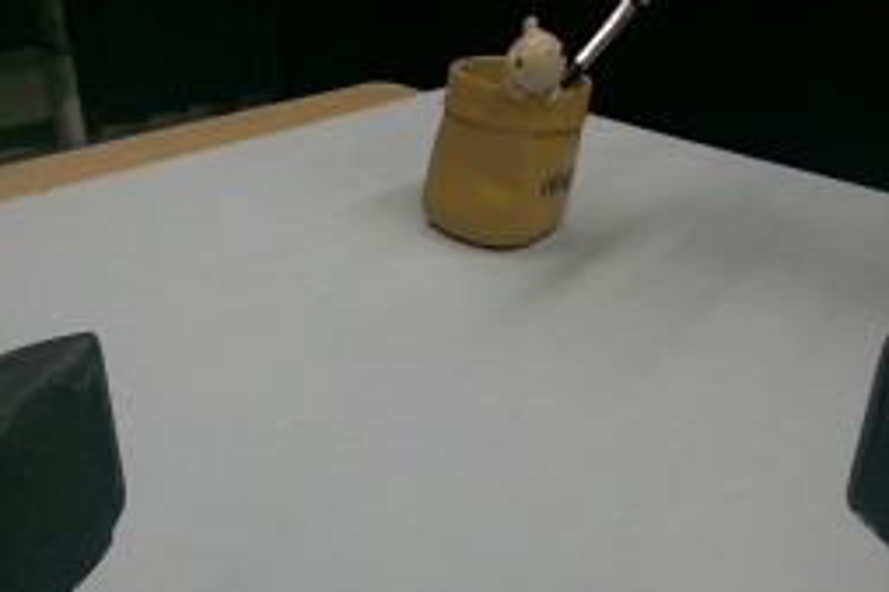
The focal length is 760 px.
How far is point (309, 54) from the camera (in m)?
1.306
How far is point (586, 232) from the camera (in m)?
0.422
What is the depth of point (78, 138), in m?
1.693
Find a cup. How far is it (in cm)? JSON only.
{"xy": [498, 173], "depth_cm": 36.9}
